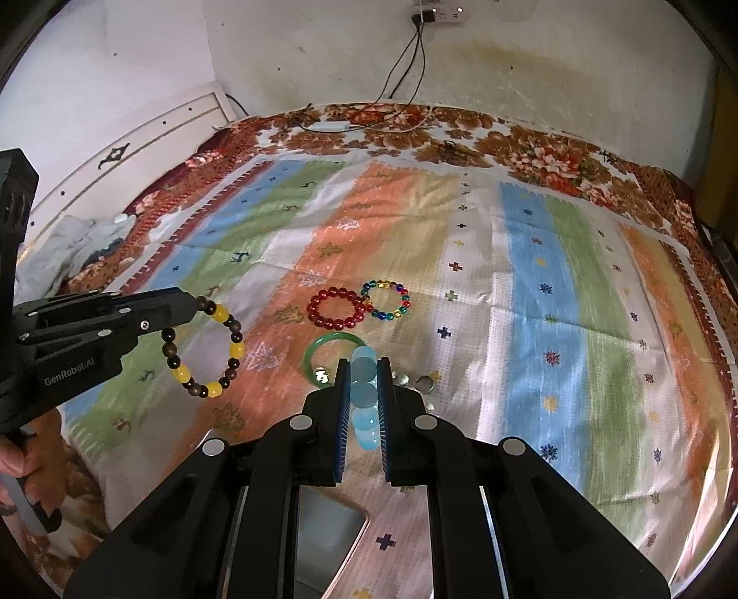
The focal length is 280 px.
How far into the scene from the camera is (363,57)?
0.730m

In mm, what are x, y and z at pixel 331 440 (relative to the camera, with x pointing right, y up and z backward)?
(-10, -38, -71)

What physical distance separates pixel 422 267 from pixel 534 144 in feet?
2.241

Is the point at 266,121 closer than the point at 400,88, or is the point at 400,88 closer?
the point at 400,88

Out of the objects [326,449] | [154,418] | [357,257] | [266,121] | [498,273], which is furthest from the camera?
[266,121]

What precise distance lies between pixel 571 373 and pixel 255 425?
36.6 cm

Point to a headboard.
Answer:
(139, 148)

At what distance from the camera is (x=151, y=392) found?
26.9 cm

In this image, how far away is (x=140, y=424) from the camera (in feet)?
0.783

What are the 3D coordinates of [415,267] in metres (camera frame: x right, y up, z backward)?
(0.067, 0.049, -0.396)

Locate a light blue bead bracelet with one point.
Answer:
(362, 396)

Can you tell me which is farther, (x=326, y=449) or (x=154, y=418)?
(x=154, y=418)

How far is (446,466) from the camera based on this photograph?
5.8 cm

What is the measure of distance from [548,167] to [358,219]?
600 mm

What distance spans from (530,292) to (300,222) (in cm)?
40.4

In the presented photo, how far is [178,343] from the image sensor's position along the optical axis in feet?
1.060

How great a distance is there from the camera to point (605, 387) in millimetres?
250

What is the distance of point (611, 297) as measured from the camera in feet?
1.114

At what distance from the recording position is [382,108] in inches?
33.40
